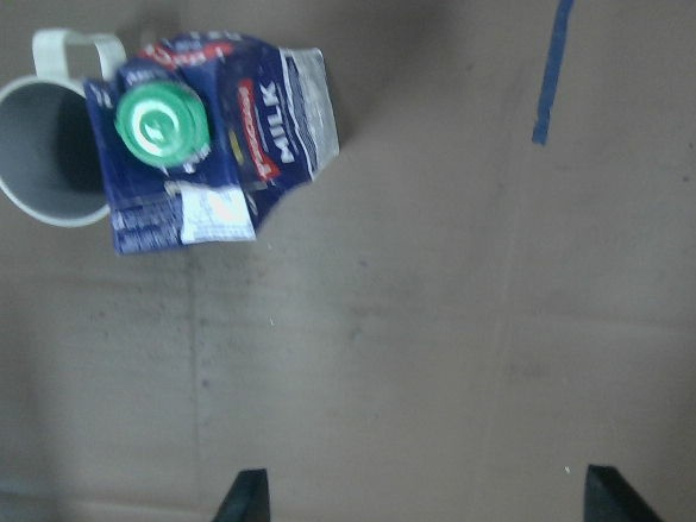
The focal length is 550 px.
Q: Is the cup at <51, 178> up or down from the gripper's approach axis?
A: up
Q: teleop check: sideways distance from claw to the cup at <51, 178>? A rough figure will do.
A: left by 23 cm
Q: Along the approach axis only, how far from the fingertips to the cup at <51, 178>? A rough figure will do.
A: 20 cm
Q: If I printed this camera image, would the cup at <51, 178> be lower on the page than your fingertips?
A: no
